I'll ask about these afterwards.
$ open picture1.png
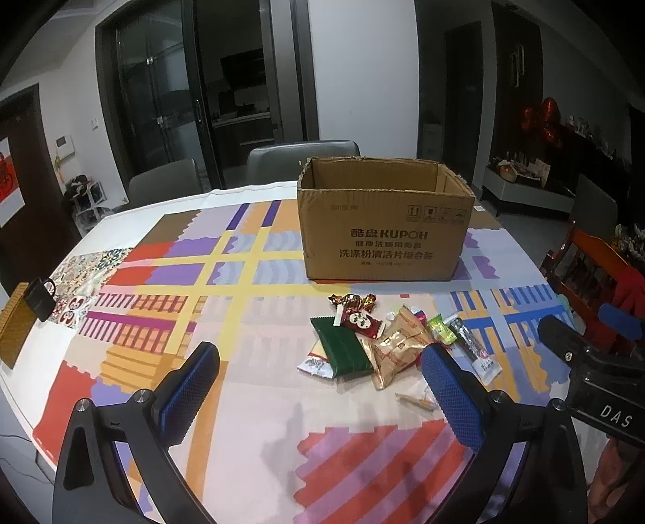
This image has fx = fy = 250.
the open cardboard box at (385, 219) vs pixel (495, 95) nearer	open cardboard box at (385, 219)
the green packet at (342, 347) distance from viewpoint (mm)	270
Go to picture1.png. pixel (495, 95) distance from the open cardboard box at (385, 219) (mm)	2537
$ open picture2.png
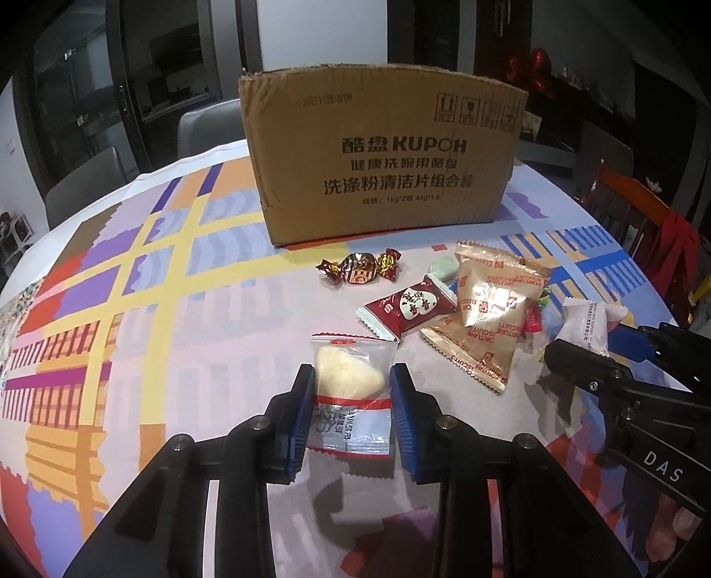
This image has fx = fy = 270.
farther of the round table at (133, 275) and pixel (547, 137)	pixel (547, 137)
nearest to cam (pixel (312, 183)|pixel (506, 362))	pixel (506, 362)
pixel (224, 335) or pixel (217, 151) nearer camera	pixel (224, 335)
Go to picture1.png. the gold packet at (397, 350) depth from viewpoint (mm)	239
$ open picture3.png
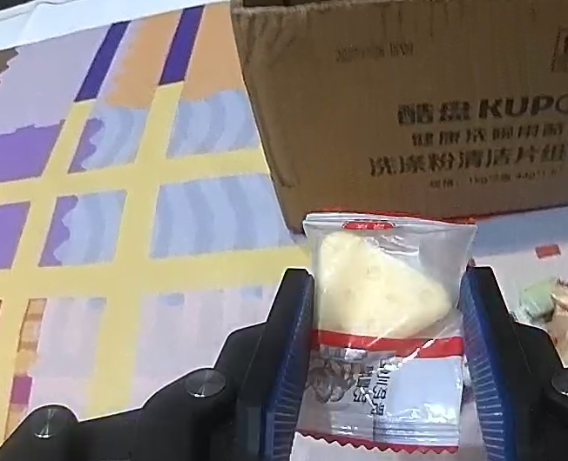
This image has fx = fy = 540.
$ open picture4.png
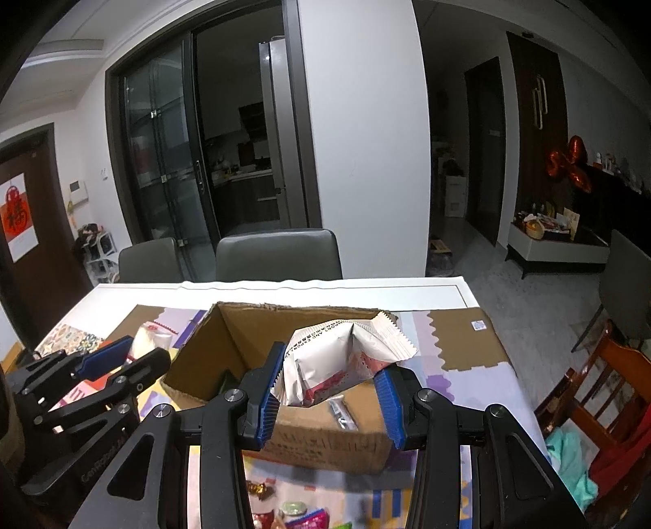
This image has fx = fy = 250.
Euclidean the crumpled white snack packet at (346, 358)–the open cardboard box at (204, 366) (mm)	256
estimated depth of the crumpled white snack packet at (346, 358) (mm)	95
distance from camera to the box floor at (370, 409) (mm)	309
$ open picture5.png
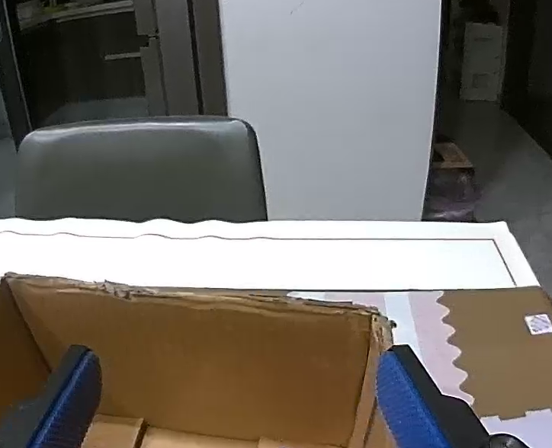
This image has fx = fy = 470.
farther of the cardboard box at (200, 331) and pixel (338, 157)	pixel (338, 157)
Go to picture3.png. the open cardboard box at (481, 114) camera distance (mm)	229
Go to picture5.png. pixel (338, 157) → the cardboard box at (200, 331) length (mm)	1149
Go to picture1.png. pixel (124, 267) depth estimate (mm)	463
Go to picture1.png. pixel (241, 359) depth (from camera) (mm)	286
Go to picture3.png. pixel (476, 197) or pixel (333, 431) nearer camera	pixel (333, 431)
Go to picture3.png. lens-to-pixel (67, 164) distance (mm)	401
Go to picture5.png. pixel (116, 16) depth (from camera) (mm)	2967
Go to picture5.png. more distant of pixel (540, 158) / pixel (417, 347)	pixel (540, 158)
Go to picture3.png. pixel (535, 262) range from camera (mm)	272
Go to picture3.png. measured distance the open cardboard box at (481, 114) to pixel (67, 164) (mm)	315
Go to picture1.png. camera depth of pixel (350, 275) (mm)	366
